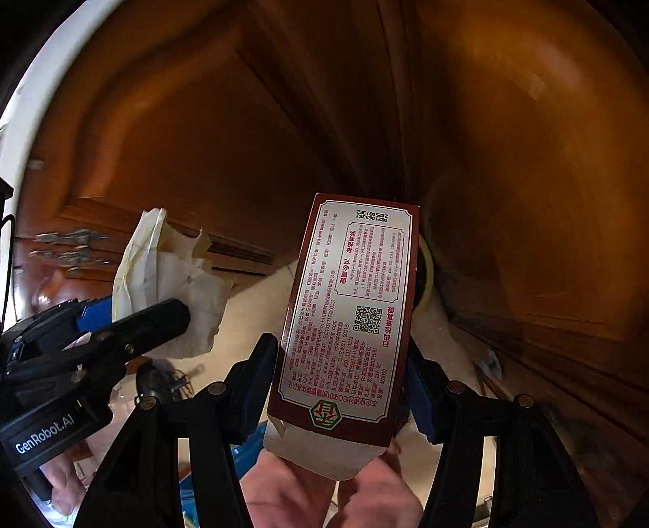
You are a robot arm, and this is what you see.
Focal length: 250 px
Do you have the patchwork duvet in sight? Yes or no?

no

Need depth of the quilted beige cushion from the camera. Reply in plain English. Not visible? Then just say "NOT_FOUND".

NOT_FOUND

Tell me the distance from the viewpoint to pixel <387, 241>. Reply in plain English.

Somewhere near 100 mm.

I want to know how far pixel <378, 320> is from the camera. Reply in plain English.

About 89 mm from the camera.

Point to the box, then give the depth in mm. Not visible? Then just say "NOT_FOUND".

<353, 312>, 92 mm

